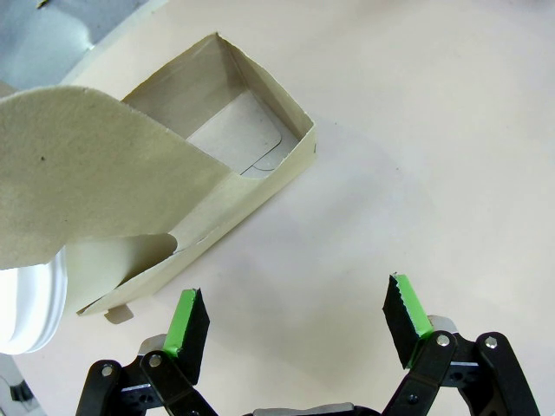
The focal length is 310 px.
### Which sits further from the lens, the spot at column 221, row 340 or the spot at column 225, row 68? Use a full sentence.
When the spot at column 225, row 68 and the spot at column 221, row 340 are compared by camera distance, the farther is the spot at column 221, row 340.

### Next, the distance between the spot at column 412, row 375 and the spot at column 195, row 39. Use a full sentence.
The 3D distance between the spot at column 412, row 375 and the spot at column 195, row 39 comes to 31 cm.

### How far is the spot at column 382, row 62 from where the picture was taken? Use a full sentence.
Looking through the camera, the spot at column 382, row 62 is about 24 cm away.

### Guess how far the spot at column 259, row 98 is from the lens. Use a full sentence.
The depth of the spot at column 259, row 98 is 25 cm.

